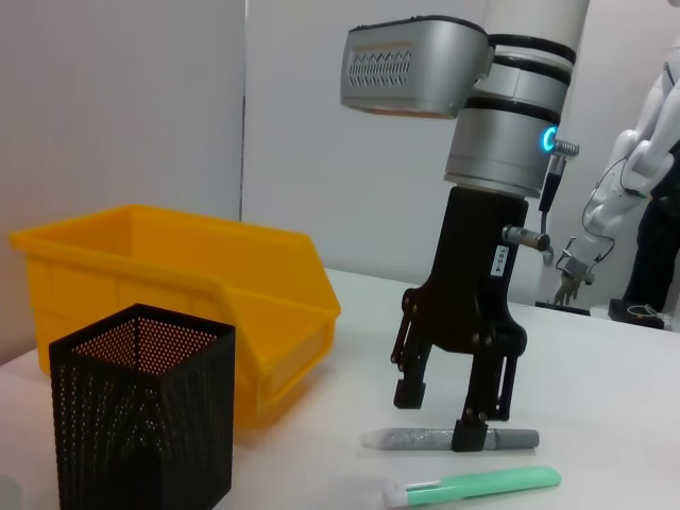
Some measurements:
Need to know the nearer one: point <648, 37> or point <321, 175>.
point <321, 175>
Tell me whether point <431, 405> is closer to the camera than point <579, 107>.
Yes.
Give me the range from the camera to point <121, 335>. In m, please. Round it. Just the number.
0.39
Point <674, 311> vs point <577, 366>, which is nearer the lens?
point <577, 366>
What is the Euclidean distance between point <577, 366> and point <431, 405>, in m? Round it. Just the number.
0.17
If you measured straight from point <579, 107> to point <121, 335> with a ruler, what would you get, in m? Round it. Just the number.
2.03
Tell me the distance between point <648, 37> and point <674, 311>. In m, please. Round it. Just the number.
0.86
